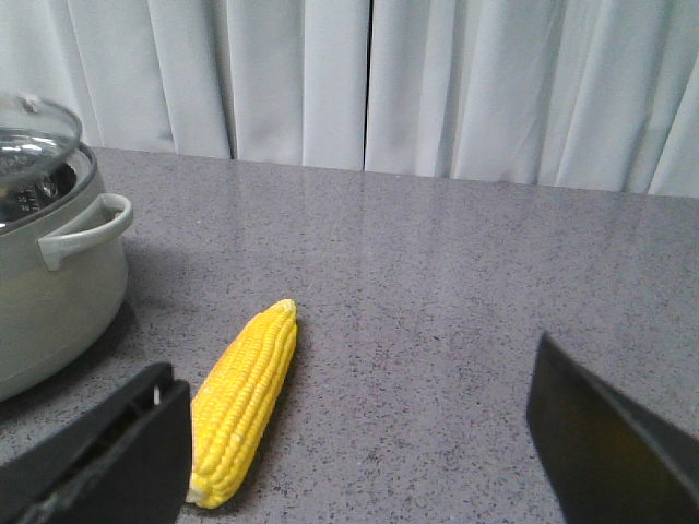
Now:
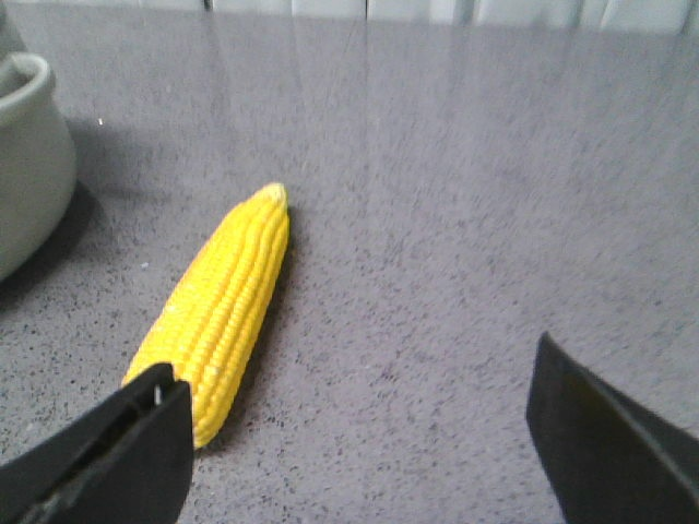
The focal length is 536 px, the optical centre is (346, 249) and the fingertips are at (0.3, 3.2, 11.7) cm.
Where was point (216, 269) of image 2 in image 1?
[241, 361]
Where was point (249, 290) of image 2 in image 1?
[266, 379]
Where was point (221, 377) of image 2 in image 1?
[242, 444]
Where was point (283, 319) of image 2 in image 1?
[288, 409]
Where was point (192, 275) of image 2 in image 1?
[222, 365]
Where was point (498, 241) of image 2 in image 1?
[466, 354]
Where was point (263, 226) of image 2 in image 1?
[278, 330]
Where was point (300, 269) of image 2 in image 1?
[304, 369]
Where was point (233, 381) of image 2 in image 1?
[250, 450]
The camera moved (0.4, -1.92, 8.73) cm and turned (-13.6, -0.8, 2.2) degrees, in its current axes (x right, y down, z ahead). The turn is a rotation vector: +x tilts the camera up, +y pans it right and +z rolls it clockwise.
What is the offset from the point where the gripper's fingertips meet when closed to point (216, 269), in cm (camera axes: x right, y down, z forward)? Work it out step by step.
In image 1: (241, 361)
Lens distortion: small
Without the rotation = (241, 361) rotated by (13.6, 0.8, -2.2) degrees = (253, 236)
Shift in x = 253 - 216 = 37 px
Pixels from centre = 253 - 346 = -93 px
Depth = (focal length * move right - pixels from centre * move ahead) / shift = (536 * 0.4 - (-93) * 8.73) / 37 = (214.4 - (-811.89)) / 37 = 1026.29 / 37 = 27.7 cm
Right of the camera = (x - centre x) * depth / focal length = (216 - 346) * 27.7 / 536 = -6.7 cm
Down from the camera = (y - centre y) * depth / focal length = (269 - 249) * 27.7 / 536 = 1.0 cm
From the fingertips = (right, down, depth) - fingertips = (-6.7, 1.0, 27.7) - (0.3, 3.2, 11.7) = (-7.0, -2.2, 16.0) cm
Would the fingertips close on that exact spot? no
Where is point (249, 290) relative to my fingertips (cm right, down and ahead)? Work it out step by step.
In image 1: (266, 379)
Lens distortion: small
Without the rotation = (266, 379) rotated by (13.6, 0.8, -2.2) degrees = (278, 252)
Shift in y = 252 - 290 = -38 px
Pixels from centre = 252 - 249 = 3 px
Depth = (focal length * move down - pixels from centre * move ahead) / shift = (536 * (-1.92) - 3 * 8.73) / (-38) = (-1029.12 - 26.19) / (-38) = -1055.31 / (-38) = 27.8 cm
Right of the camera = (x - centre x) * depth / focal length = (249 - 346) * 27.8 / 536 = -5.0 cm
Down from the camera = (y - centre y) * depth / focal length = (290 - 249) * 27.8 / 536 = 2.1 cm
From the fingertips = (right, down, depth) - fingertips = (-5.0, 2.1, 27.8) - (0.3, 3.2, 11.7) = (-5.3, -1.1, 16.1) cm
Would the fingertips close on that exact spot? no
